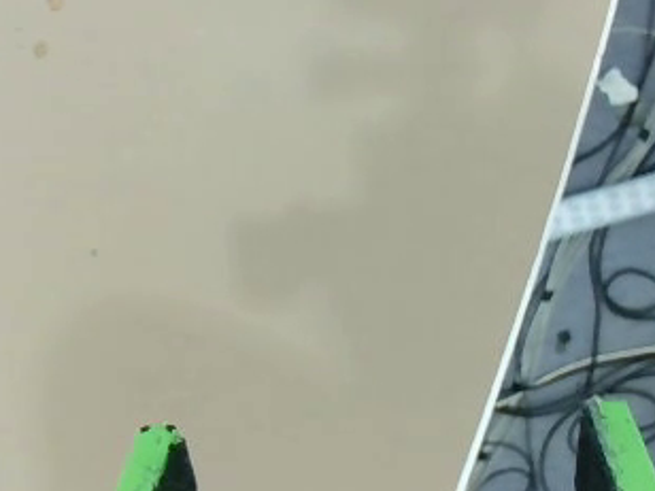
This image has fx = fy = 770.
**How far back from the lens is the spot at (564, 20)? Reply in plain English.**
In this image, the depth of the spot at (564, 20) is roughly 30.8 centimetres.

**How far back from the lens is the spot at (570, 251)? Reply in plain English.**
In this image, the depth of the spot at (570, 251) is roughly 131.6 centimetres.

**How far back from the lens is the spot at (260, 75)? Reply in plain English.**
In this image, the depth of the spot at (260, 75) is roughly 31.1 centimetres.

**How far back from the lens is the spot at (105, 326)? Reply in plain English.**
In this image, the depth of the spot at (105, 326) is roughly 34.1 centimetres.

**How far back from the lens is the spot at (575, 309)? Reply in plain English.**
In this image, the depth of the spot at (575, 309) is roughly 134.8 centimetres.

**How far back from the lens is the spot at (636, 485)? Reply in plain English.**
In this image, the depth of the spot at (636, 485) is roughly 11.0 centimetres.

